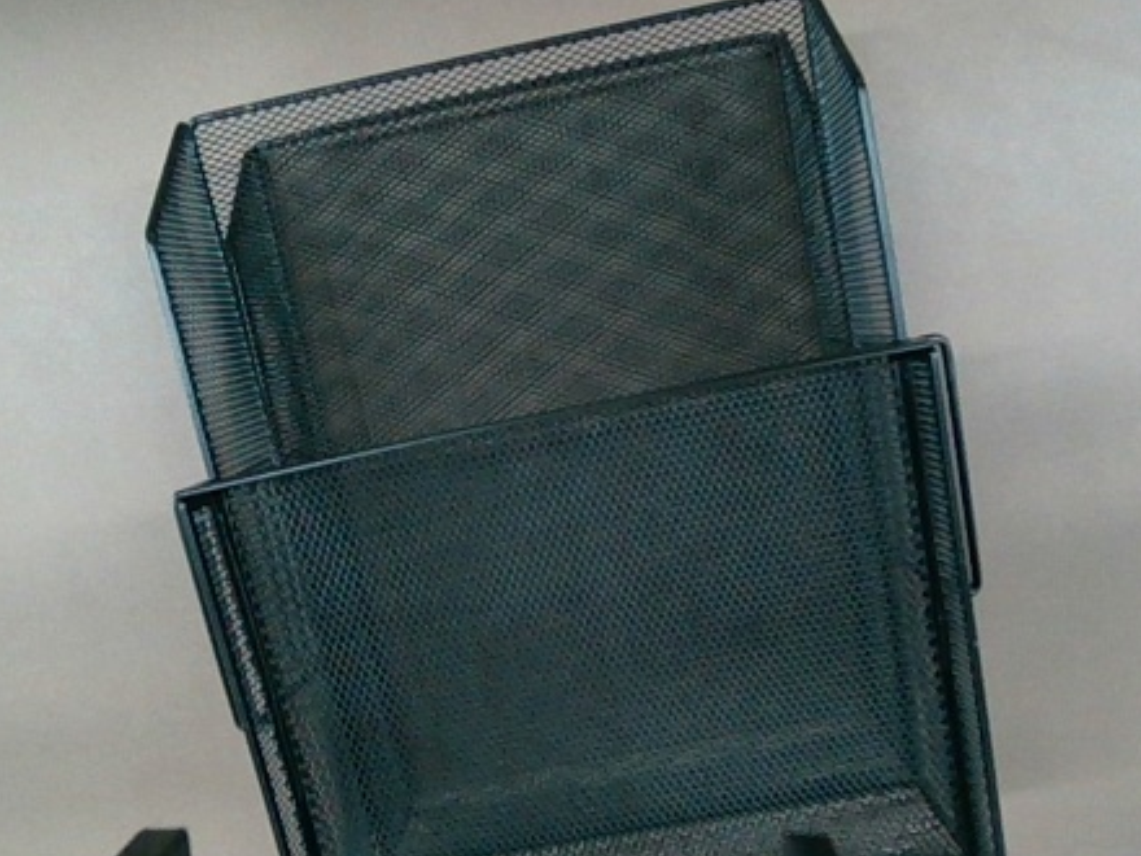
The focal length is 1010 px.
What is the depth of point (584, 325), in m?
0.46
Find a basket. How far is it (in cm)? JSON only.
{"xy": [551, 660], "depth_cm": 48.5}
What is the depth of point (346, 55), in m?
0.44
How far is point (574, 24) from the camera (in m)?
0.44
